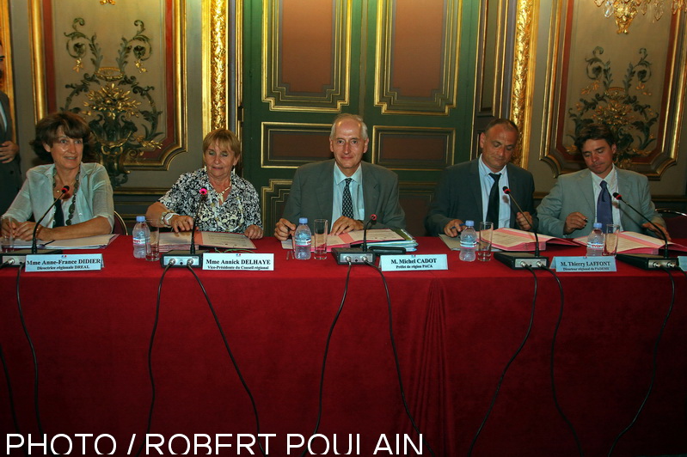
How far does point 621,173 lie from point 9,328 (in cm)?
292

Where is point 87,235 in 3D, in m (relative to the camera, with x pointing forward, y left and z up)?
(2.28, 1.14, -0.03)

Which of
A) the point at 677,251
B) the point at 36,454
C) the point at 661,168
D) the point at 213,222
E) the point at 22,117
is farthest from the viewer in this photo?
the point at 661,168

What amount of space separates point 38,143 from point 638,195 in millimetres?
3132

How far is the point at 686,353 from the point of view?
180 cm

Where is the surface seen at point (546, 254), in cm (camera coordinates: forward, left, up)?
(205, -81, -11)

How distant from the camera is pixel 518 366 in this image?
1727 millimetres

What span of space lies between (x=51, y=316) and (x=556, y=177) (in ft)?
13.2

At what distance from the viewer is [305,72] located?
4144mm

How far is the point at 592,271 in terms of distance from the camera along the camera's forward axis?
178 cm

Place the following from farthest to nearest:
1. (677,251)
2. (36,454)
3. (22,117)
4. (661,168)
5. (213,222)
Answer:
(661,168), (22,117), (213,222), (677,251), (36,454)

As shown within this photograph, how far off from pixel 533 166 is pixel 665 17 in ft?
5.57

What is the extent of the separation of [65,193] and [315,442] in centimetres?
125

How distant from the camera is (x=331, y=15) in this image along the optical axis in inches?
162

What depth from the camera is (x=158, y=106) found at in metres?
3.92

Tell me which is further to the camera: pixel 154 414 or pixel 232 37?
pixel 232 37

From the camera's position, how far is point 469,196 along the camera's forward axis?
296 centimetres

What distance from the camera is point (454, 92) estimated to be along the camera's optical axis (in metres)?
4.37

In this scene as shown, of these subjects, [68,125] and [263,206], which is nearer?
[68,125]

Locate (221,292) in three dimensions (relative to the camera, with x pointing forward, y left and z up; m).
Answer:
(1.60, 0.38, -0.20)

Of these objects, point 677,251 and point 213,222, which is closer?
point 677,251

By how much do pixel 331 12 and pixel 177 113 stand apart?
4.81 feet

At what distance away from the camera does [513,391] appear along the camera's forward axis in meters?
1.74
